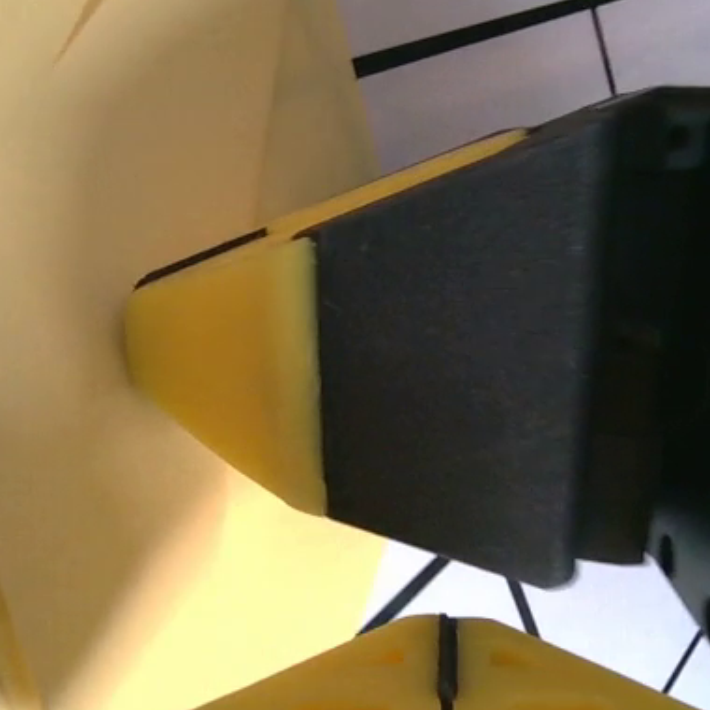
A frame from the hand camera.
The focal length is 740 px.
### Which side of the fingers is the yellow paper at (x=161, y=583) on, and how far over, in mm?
Left: 46mm

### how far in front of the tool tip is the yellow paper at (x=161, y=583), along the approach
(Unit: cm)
2.2cm

